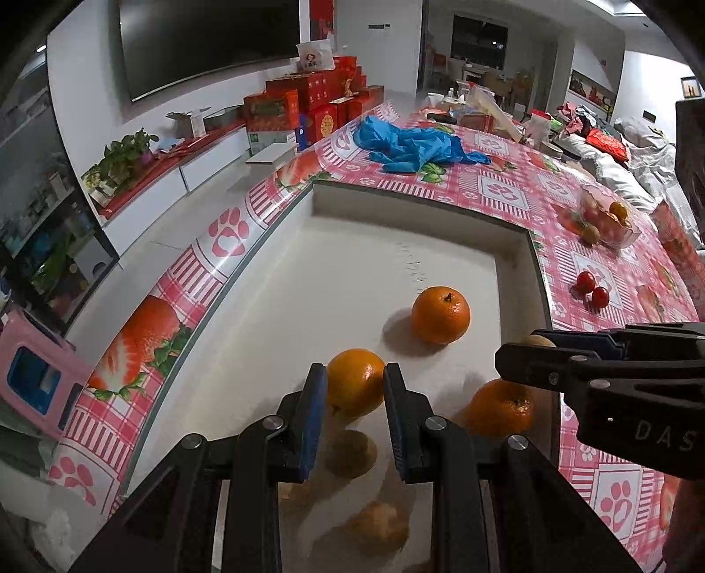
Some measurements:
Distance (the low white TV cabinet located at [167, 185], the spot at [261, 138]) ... 765 mm
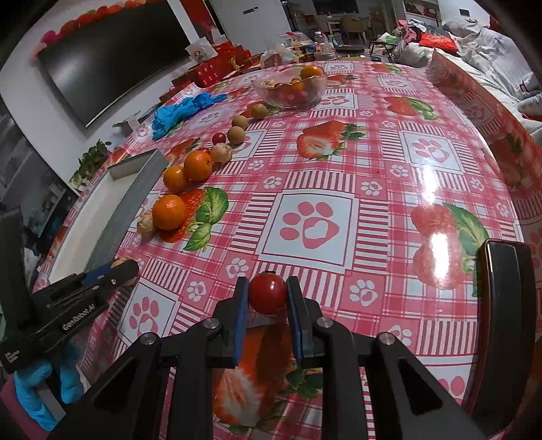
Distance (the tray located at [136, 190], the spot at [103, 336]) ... 206 mm
